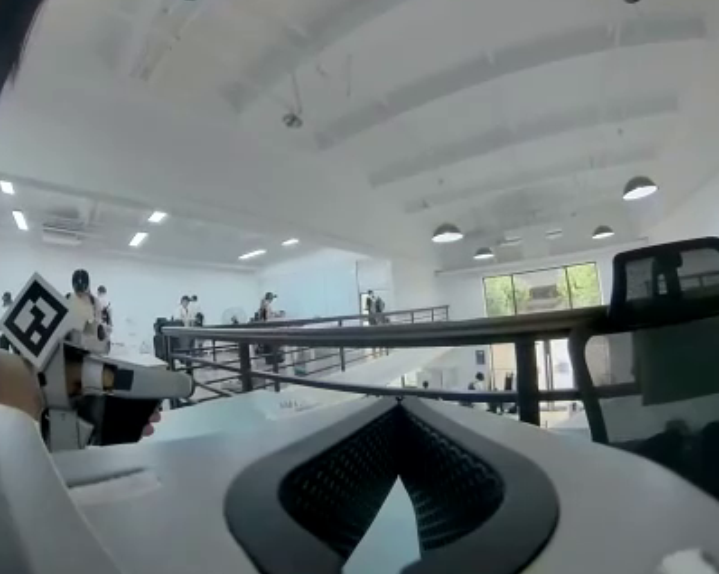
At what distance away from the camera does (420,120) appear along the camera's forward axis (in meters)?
2.994

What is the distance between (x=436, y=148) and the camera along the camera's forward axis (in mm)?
3530

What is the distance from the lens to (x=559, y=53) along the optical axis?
177.9cm

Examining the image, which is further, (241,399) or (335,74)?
(335,74)

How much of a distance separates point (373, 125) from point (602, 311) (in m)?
3.303

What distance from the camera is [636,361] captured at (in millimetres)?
386

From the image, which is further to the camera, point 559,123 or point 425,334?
point 559,123

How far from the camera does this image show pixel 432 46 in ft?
6.532

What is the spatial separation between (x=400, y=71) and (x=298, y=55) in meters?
1.024

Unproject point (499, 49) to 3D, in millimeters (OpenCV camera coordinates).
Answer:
(1335, -2420, 1940)

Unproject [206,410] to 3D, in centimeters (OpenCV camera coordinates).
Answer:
(-54.2, 43.3, 88.4)

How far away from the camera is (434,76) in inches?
92.09

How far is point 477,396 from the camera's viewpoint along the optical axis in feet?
2.417

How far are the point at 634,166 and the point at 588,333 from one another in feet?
16.494

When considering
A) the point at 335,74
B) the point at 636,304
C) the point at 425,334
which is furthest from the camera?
the point at 335,74

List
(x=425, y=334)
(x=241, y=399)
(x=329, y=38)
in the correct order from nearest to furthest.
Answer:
(x=425, y=334)
(x=241, y=399)
(x=329, y=38)

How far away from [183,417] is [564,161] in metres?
5.158

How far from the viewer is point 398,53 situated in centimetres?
208.6

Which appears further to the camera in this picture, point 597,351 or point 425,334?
point 425,334

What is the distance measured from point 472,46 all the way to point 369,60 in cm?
104.6

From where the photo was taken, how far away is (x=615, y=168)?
302.1 cm

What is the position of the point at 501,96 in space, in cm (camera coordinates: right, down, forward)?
(163.1, -229.0, 252.2)

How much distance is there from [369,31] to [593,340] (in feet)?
9.290
